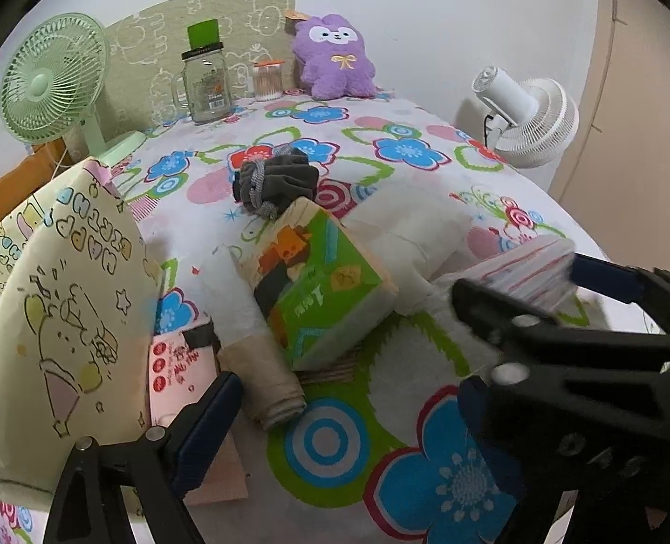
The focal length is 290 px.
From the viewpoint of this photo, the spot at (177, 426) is 7.0 cm away.
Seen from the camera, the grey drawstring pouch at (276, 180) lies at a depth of 19.0 cm.
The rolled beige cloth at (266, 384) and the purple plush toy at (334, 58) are 52.1 cm apart.
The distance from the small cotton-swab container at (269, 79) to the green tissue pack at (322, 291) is 51.0 cm.
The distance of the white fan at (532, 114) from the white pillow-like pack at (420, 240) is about 67.9 cm.
